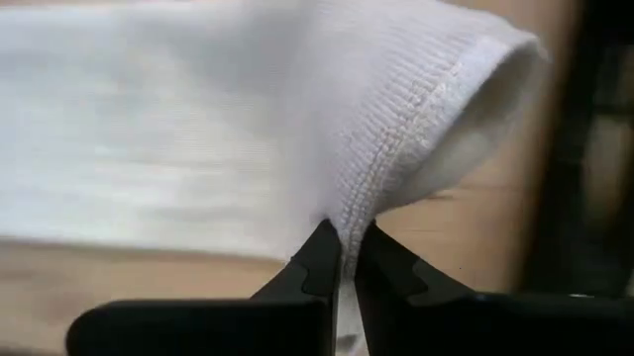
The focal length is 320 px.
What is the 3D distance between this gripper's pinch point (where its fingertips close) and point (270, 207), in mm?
156

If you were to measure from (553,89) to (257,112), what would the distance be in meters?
0.198

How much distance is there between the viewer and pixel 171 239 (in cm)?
28.2

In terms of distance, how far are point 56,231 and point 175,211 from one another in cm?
12.6

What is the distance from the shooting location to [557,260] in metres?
0.225

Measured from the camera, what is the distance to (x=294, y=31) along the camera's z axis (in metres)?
0.203

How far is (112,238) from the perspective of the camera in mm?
290

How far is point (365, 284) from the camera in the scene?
0.083 meters

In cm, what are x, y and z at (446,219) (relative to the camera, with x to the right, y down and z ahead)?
(9.8, 3.0, 24.1)

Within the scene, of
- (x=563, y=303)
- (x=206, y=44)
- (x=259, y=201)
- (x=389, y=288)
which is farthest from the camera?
(x=259, y=201)

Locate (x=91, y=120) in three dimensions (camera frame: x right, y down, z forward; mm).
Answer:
(-180, -47, 254)

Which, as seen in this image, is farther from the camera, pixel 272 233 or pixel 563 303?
pixel 272 233

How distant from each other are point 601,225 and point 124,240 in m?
0.375

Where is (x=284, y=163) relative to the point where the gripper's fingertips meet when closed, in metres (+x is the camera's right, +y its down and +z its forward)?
(-0.034, -0.030, 0.132)

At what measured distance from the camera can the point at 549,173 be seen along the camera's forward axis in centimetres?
21.8

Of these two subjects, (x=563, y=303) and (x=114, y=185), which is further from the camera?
(x=114, y=185)

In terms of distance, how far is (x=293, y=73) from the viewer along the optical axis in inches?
8.35

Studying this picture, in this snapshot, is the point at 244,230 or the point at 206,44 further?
the point at 244,230

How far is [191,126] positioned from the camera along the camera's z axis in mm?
246

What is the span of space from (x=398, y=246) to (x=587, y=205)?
0.680 feet

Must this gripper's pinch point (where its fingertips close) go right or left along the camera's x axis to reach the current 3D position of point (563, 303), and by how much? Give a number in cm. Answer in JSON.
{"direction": "right", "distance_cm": 1.7}

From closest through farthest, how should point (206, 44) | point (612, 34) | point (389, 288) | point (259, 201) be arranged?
point (389, 288), point (612, 34), point (206, 44), point (259, 201)

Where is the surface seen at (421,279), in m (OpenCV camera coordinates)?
(0.021, 0.020, 0.064)

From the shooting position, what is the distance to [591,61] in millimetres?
190

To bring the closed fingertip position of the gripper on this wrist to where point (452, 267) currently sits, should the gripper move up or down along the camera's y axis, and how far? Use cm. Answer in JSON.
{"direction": "down", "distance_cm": 5.2}

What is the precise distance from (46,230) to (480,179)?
379 millimetres
